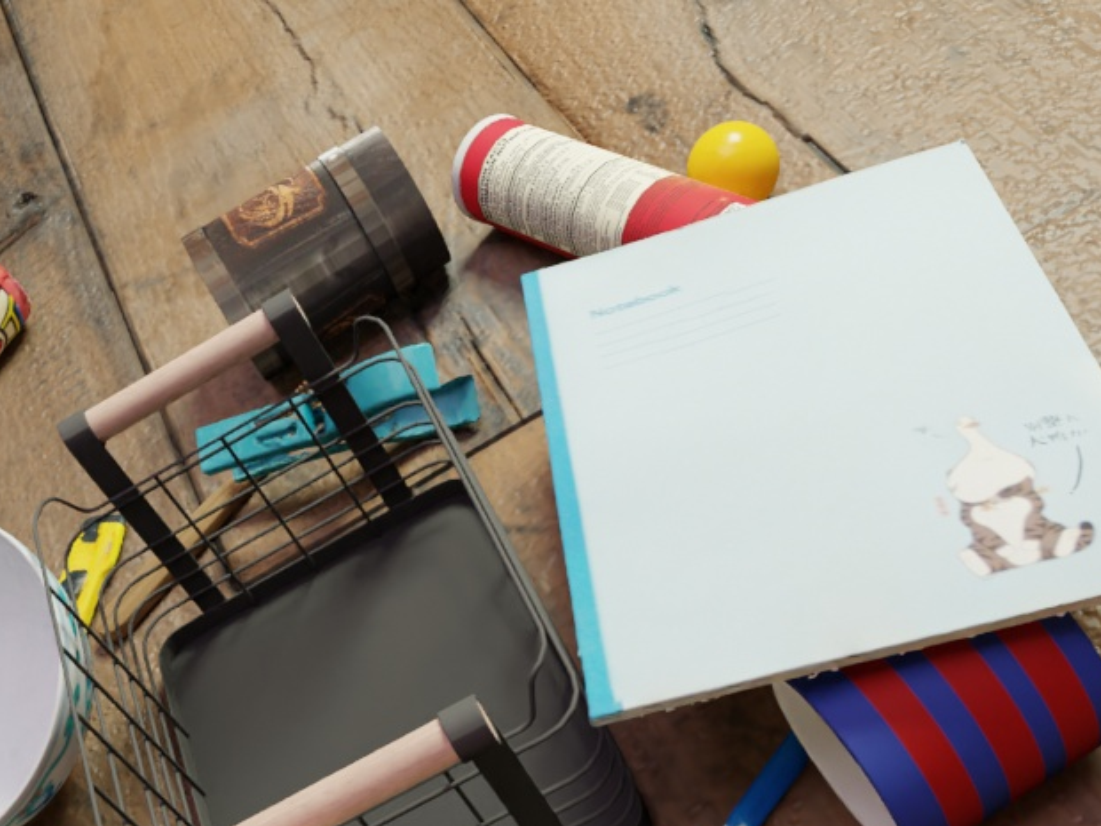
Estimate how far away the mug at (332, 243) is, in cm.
80.7
